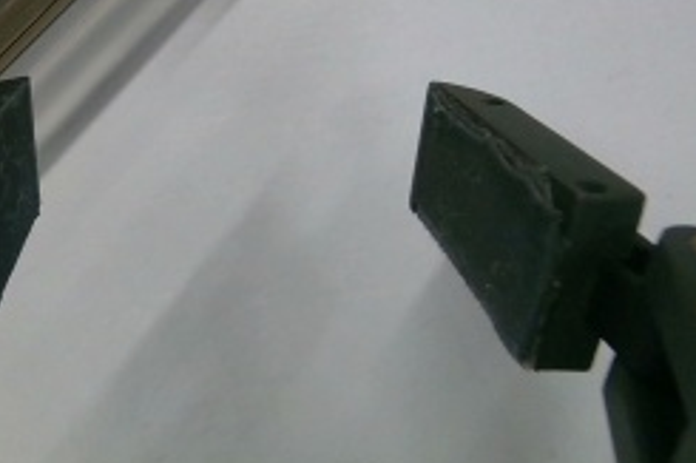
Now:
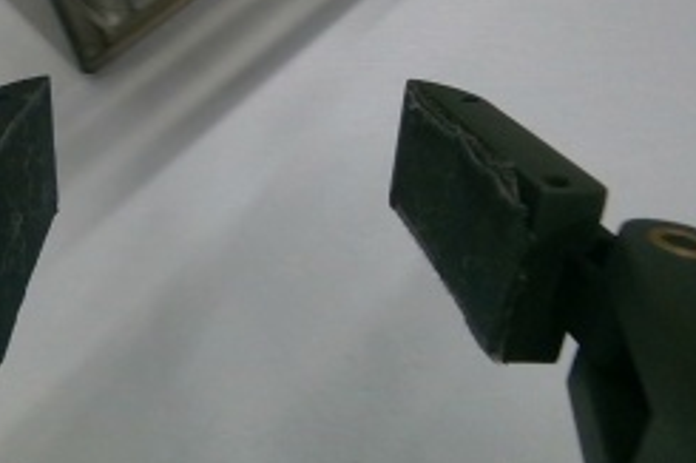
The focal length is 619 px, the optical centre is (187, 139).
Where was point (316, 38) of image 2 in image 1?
[133, 79]
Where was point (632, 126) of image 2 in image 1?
hidden
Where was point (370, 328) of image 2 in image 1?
[171, 393]
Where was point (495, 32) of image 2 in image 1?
[312, 41]
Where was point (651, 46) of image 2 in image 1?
[477, 29]
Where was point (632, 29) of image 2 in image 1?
[456, 13]
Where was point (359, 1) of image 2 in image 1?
[177, 30]
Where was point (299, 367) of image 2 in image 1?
[100, 444]
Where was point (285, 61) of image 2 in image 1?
[102, 109]
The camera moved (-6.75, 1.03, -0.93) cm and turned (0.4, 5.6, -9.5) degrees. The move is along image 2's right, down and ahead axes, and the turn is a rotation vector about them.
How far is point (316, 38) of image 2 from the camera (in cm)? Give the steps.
In image 1: (133, 79)
Lens distortion: small
With the camera's turn undone = (133, 79) rotated by (-0.4, -5.6, 9.5) degrees = (82, 69)
Shift in x = 82 - 316 = -234 px
Pixels from centre = 82 - 187 = -105 px
Depth = (focal length × move right - pixels from centre × move ahead) / shift = (619 × (-6.75) - (-105) × (-0.93)) / (-234) = (-4178.25 - 97.65) / (-234) = -4275.9 / (-234) = 18.3 cm
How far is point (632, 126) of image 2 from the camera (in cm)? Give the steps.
In image 1: hidden, so can't triangulate
Estimated depth ≈ 15.7 cm
